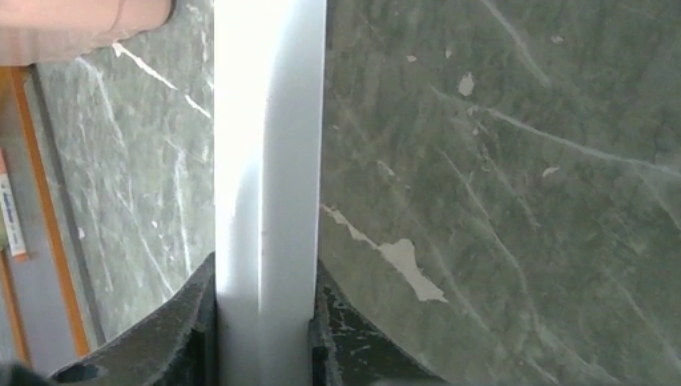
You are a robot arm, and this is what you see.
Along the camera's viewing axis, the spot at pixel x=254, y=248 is 94 mm out.
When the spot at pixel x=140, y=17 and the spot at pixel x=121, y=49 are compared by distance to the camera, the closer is the spot at pixel x=140, y=17.
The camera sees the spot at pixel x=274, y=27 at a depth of 87 mm.
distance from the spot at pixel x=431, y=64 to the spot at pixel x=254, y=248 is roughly 165 mm
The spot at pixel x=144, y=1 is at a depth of 339 mm.
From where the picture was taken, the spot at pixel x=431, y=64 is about 239 mm away.
